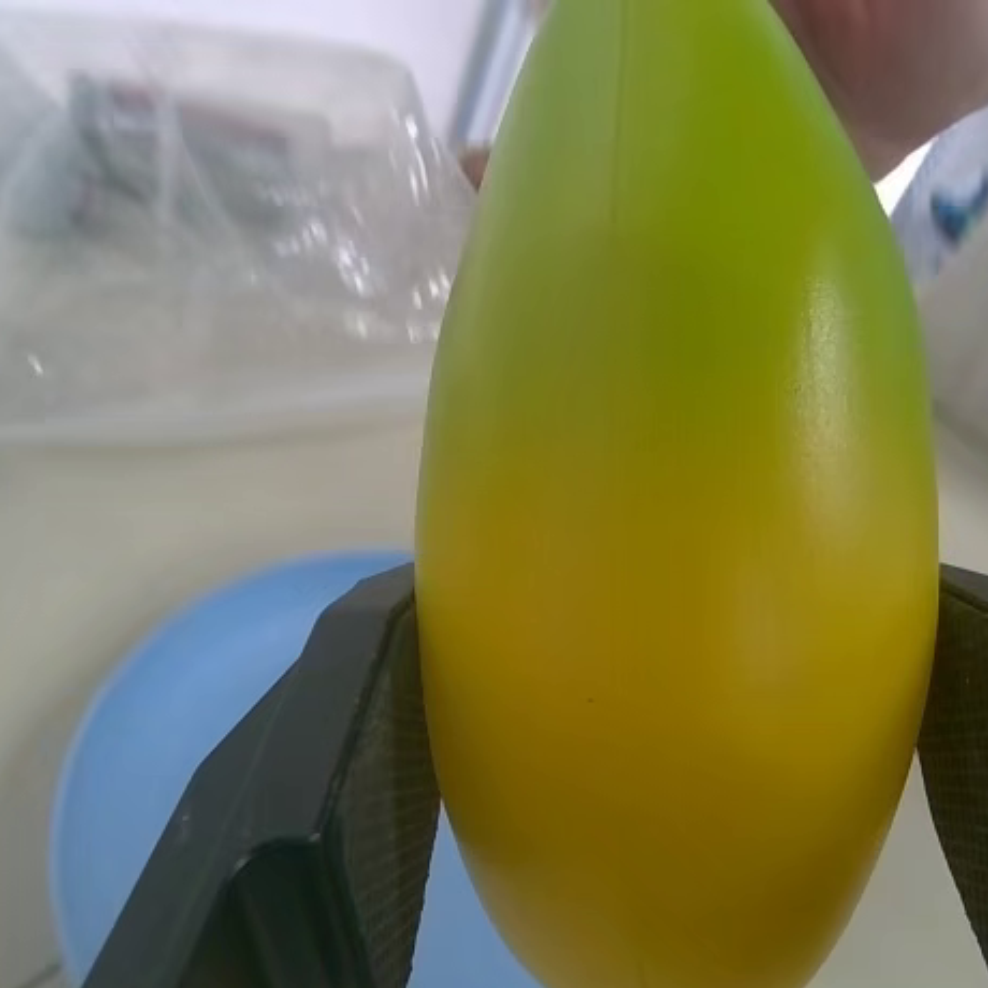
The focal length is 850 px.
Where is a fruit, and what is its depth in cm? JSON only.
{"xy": [677, 553], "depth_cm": 6.6}
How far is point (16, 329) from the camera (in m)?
0.309
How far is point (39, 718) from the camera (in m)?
0.228
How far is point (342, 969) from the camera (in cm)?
6.1
